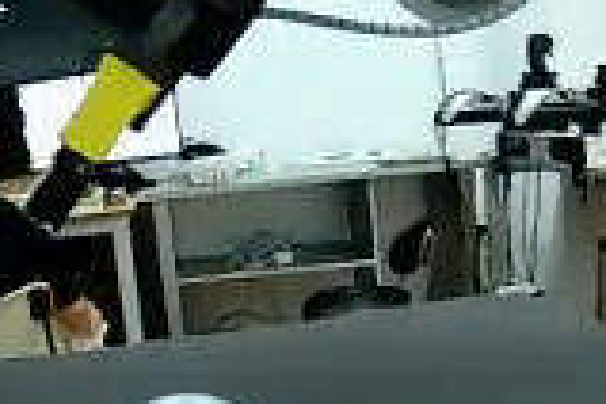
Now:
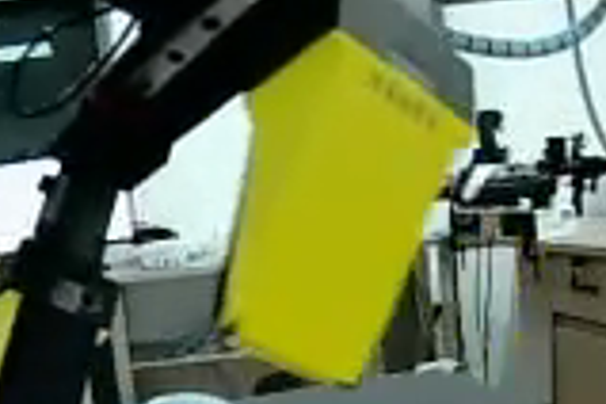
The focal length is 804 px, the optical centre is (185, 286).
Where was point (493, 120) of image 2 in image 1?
[543, 44]
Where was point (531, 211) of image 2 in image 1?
[581, 137]
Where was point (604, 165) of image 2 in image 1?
out of view
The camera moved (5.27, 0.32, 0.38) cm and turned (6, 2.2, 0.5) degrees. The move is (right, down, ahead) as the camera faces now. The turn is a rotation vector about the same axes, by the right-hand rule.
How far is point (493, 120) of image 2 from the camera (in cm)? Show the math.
Same point in image 1: (543, 44)
Lens distortion: too large to triangulate
Depth by eye ≈ 208.5 cm
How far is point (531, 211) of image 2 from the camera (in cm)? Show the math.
Same point in image 1: (581, 137)
Lens distortion: too large to triangulate
Depth by eye ≈ 191.0 cm
